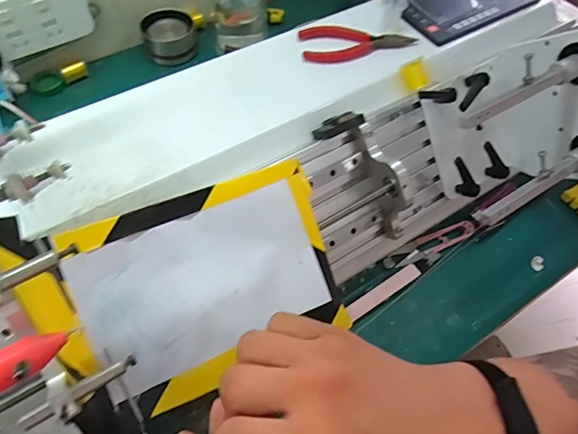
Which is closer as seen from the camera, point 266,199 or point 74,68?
point 266,199

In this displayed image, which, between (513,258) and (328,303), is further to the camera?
(513,258)

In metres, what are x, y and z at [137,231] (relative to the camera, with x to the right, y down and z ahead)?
(-0.110, 0.011, 0.318)

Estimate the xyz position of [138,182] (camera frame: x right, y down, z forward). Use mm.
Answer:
(-123, -28, 355)

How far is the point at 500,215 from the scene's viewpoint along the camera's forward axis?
36.5 centimetres

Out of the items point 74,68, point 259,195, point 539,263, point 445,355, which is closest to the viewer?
point 259,195

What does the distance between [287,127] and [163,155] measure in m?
0.114

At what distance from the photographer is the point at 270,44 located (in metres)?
0.445

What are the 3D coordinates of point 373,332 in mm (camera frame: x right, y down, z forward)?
(84, 115, 433)

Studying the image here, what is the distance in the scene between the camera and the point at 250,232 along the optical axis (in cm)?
34.3

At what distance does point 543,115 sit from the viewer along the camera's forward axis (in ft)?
1.420

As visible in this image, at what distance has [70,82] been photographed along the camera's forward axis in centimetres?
60.0

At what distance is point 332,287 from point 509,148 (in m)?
0.282

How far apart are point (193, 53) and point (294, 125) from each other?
0.326m

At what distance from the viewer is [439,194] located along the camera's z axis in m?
0.469

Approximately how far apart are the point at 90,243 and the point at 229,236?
9.8 cm

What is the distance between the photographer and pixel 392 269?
47.0 centimetres

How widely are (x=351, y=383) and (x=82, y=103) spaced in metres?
0.559

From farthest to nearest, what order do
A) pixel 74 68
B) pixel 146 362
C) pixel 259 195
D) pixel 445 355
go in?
pixel 74 68 → pixel 445 355 → pixel 259 195 → pixel 146 362

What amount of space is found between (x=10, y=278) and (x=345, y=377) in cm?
19.2

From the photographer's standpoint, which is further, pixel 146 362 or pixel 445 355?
pixel 445 355

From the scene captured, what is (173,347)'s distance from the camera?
31.8 cm

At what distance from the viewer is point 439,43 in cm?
47.3
